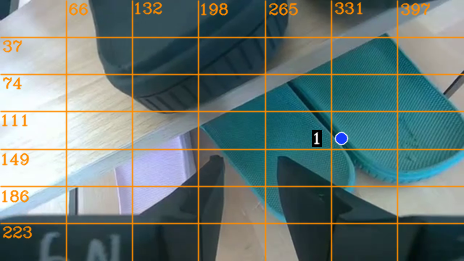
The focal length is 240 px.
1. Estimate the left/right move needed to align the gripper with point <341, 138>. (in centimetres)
right 8.0 cm
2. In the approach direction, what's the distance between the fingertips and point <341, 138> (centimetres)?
8.6 cm
